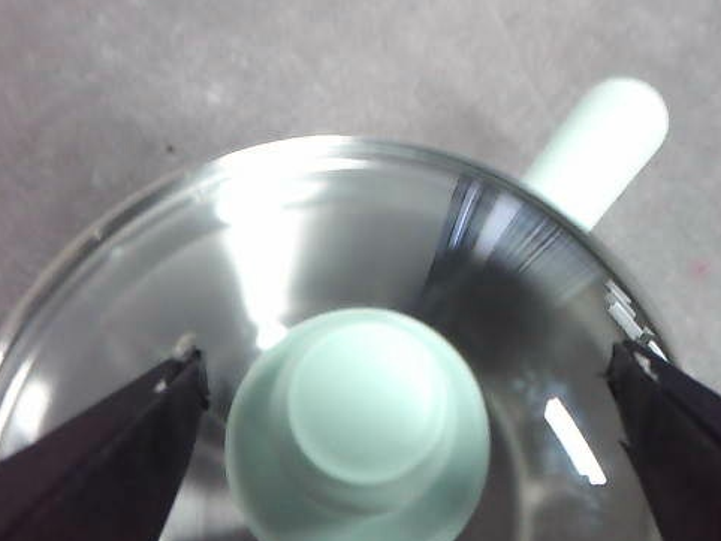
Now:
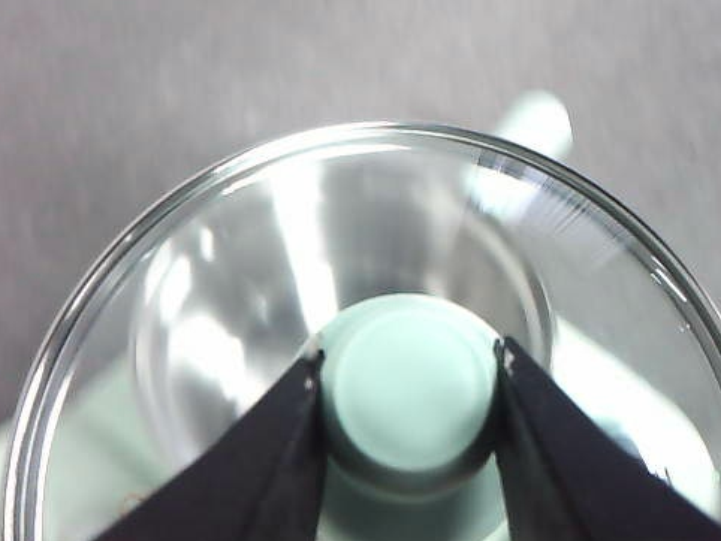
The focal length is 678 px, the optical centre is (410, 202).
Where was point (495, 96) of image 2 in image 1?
[530, 81]
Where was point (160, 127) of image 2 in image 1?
[95, 105]
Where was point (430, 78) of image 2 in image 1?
[447, 54]
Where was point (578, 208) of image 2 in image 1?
moved
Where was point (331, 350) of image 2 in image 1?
moved
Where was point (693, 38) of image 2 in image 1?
out of view
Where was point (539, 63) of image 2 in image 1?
[583, 41]
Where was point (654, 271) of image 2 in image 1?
moved
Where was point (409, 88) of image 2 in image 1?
[421, 67]
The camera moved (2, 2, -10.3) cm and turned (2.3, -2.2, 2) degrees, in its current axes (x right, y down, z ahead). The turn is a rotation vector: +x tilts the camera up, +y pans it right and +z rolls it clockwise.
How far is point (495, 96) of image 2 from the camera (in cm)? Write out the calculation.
Same point in image 1: (530, 81)
Lens distortion: small
Without the rotation = (530, 81) rotated by (-2.3, 2.2, -2) degrees = (552, 104)
Parallax in x = 552 - 495 = 57 px
Pixels from centre = 552 - 410 = 142 px
Depth = (focal length * move right - pixels from centre * move ahead) / parallax = (678 * 2 - 142 * (-10.3)) / 57 = (1356 - (-1462.6)) / 57 = 2818.6 / 57 = 49.4 cm
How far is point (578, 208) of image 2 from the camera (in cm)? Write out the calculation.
Same point in image 1: it moved, so can't triangulate
Estimated depth ~ 18.8 cm
